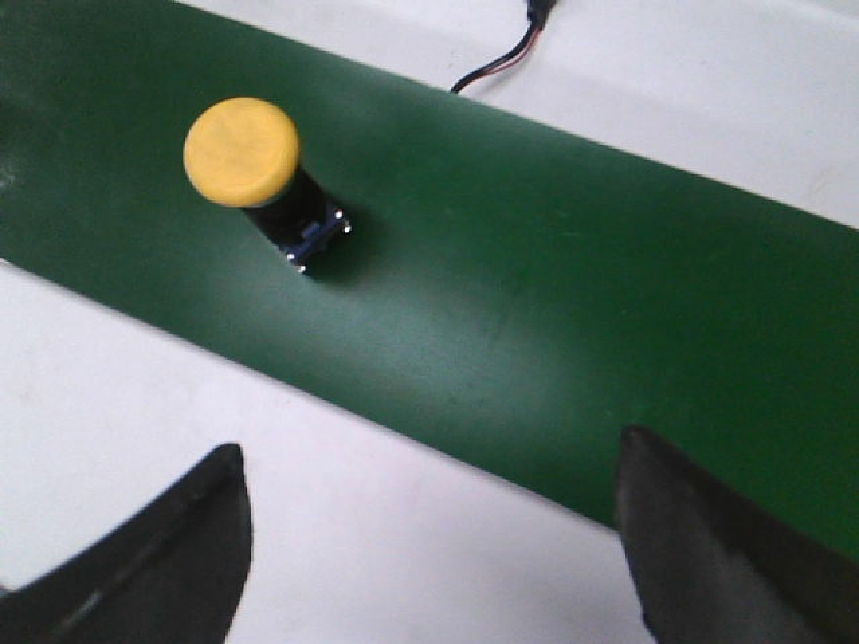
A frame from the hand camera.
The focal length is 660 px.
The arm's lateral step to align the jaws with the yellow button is 0.055 metres left.
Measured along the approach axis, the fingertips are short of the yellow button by 0.102 metres.
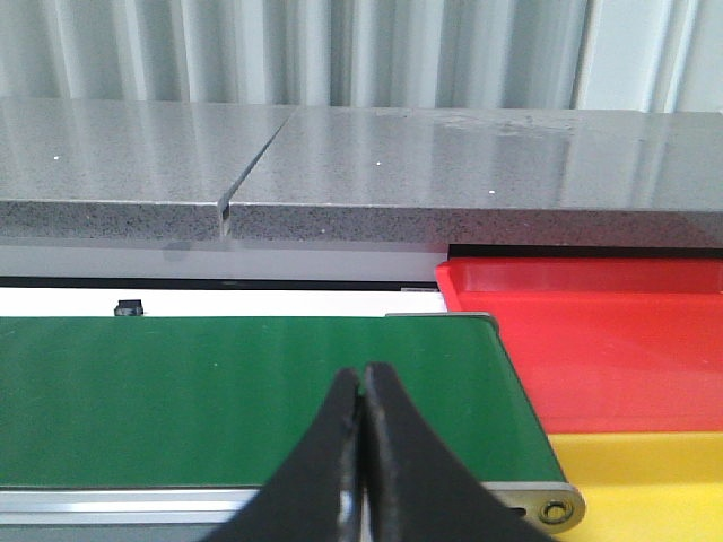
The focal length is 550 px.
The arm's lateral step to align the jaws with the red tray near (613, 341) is 0.217 metres right.
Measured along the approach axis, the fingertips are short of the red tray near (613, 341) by 0.321 metres.
